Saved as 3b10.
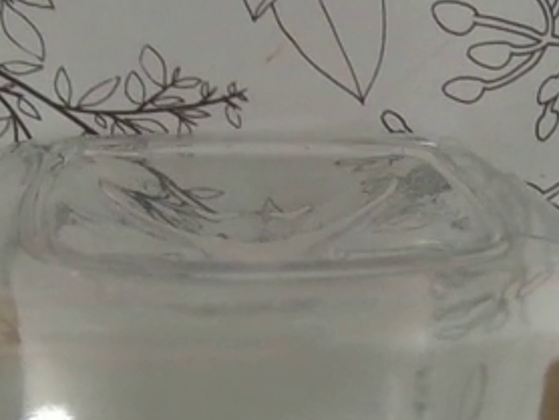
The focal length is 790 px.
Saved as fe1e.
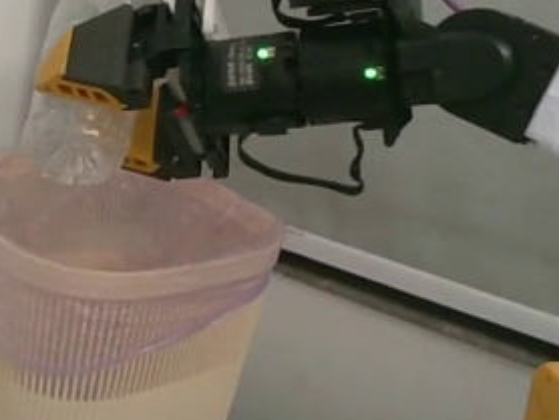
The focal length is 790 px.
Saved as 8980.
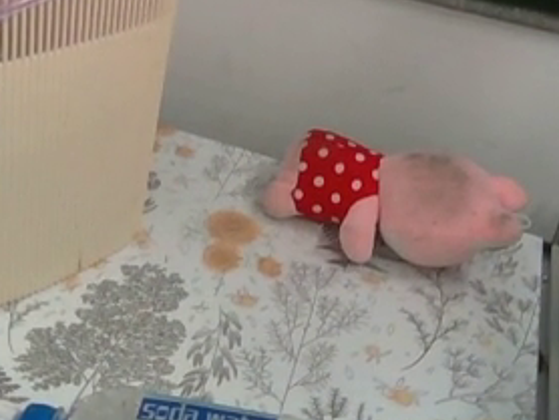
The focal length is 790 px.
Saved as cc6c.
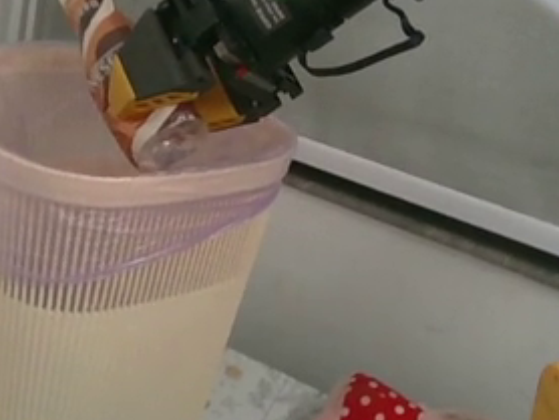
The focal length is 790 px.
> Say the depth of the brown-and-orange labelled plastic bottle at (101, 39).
approx. 53.2 cm
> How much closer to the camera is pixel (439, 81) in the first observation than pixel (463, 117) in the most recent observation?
70.2 cm
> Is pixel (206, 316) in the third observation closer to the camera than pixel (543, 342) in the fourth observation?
yes
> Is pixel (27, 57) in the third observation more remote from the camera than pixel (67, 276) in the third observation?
no
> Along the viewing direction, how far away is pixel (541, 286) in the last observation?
approx. 85.0 cm
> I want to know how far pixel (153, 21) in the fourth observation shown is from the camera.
approx. 47.8 cm
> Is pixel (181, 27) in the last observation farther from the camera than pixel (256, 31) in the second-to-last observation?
no
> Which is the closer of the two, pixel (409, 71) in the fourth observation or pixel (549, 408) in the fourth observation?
pixel (549, 408) in the fourth observation
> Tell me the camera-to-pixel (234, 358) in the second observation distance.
approx. 65.0 cm
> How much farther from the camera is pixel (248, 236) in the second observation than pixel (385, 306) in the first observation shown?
61.3 cm
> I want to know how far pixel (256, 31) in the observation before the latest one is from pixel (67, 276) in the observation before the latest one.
approx. 38.4 cm
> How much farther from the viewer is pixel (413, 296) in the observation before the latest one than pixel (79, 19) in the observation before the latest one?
approx. 18.5 cm
